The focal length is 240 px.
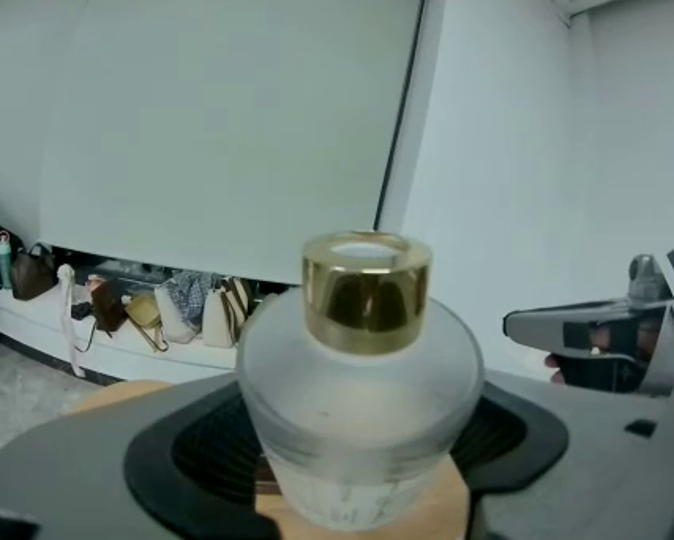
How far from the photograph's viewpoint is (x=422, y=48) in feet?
2.764

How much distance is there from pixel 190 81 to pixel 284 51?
1.352ft

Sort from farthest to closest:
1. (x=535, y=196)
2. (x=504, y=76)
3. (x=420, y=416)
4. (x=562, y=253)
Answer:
(x=562, y=253)
(x=535, y=196)
(x=504, y=76)
(x=420, y=416)

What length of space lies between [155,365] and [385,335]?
1.214 meters

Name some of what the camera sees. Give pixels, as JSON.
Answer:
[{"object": "frosted glass bottle", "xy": [357, 392]}]

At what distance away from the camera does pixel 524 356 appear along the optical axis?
48.81 inches

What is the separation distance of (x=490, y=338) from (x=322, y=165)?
1321 millimetres

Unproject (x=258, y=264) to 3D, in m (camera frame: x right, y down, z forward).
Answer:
(-0.352, -0.023, 1.042)

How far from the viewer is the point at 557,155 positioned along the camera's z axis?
96.4 cm

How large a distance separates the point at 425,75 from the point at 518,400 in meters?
1.213

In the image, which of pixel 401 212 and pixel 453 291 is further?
pixel 453 291

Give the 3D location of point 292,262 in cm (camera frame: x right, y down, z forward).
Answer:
(-20.1, -3.2, 107.6)

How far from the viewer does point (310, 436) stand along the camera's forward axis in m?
0.067

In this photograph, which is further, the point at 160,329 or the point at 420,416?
the point at 160,329

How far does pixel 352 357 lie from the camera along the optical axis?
0.262 ft

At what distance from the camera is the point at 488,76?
0.772 m

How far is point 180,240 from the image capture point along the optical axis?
3.065 ft

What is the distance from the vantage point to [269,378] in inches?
3.21
